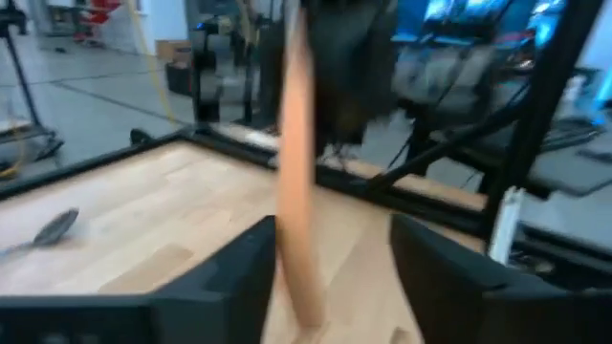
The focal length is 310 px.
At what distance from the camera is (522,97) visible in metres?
0.440

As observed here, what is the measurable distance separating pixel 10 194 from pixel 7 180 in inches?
86.64

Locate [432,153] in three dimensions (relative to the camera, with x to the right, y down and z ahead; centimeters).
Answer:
(21.0, -3.7, 52.1)

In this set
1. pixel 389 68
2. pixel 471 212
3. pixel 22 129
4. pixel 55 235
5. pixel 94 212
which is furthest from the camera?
pixel 22 129

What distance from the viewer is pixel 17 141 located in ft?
7.844

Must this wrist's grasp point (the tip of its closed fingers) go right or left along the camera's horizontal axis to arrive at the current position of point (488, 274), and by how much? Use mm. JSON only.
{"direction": "right", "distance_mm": 27}

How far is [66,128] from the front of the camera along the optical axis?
294.3 cm

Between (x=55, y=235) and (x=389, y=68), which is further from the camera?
(x=55, y=235)

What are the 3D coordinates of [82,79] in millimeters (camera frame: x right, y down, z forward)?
(-3124, -1322, 4239)

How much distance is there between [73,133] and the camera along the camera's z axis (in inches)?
113.00

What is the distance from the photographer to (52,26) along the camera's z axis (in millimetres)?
5368

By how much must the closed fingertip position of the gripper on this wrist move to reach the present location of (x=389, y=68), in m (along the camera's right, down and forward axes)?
(0.037, -0.081, 0.070)

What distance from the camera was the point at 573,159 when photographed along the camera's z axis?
28.16 inches

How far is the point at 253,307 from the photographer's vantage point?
0.070m

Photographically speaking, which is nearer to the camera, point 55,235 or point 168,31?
point 55,235

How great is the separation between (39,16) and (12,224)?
22.438 ft

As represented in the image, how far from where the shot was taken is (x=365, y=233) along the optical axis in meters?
0.523

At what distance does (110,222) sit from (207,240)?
16.4cm

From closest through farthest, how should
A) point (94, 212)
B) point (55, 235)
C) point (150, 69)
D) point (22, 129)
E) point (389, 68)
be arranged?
point (389, 68)
point (55, 235)
point (94, 212)
point (22, 129)
point (150, 69)

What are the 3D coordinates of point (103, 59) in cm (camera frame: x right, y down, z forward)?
(-351.7, -198.7, 526.6)

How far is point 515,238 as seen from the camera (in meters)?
0.513

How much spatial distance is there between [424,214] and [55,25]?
7245 mm

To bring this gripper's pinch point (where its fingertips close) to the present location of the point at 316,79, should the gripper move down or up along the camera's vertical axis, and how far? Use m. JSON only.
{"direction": "up", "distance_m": 0.066}

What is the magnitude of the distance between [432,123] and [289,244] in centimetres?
82.5

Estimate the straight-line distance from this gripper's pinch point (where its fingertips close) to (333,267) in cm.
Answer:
35.5

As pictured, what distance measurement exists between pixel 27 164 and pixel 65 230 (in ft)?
8.375

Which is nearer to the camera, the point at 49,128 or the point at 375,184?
the point at 375,184
